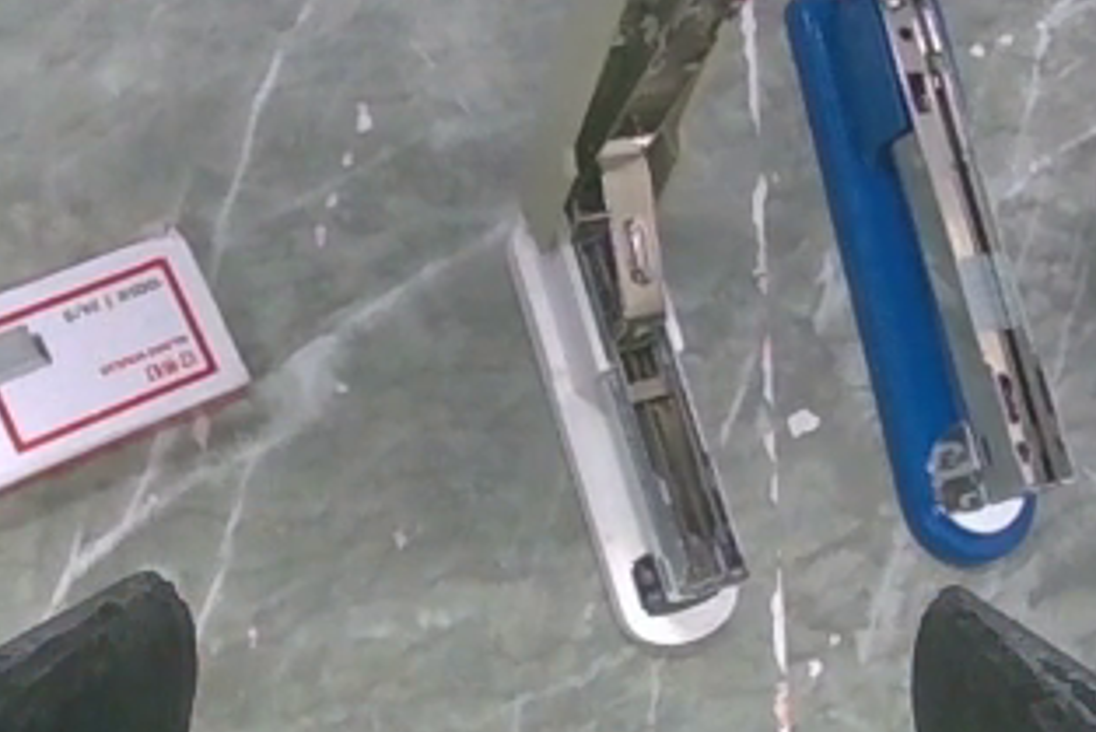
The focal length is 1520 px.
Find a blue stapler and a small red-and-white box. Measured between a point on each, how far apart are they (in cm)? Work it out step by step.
Blue stapler: pixel (957, 380), depth ≈ 37.6 cm
Small red-and-white box: pixel (40, 373), depth ≈ 30.3 cm
Difference in the image plane ≈ 20.1 cm
Depth difference = 37.6 - 30.3 = 7.3 cm
Distance = √(difference in the image plane² + depth difference²) = √(20.1² + 7.3²) = 21.4 cm
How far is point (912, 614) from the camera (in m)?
0.379
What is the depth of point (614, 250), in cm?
32.4
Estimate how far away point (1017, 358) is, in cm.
36.7
